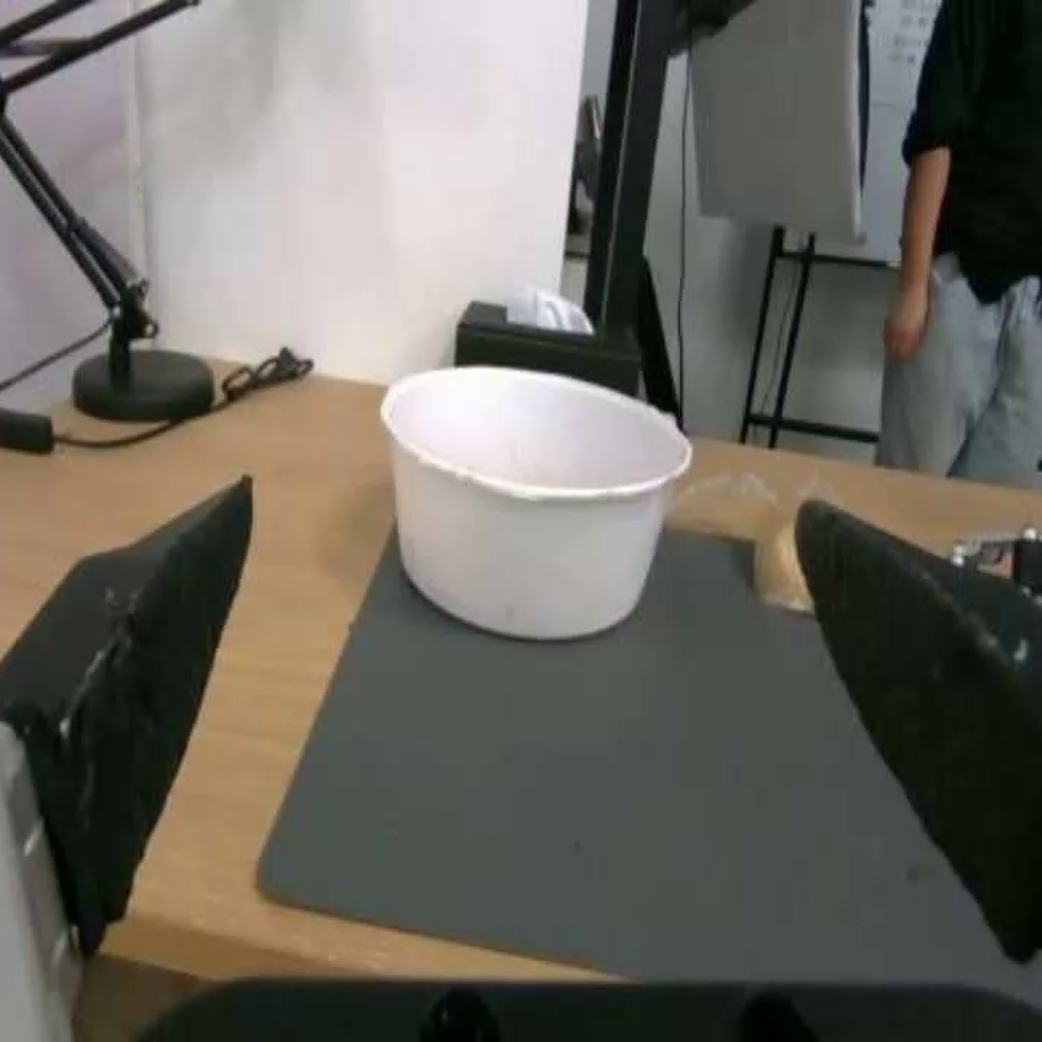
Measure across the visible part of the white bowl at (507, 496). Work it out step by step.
Physical span ≈ 18.1 cm
Edges: (392, 458), (654, 545)
Apparent span = √((654 - 392)² + (545 - 458)²) = 276 px
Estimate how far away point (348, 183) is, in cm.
85.3
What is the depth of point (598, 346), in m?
0.752
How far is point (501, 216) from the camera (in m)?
0.841
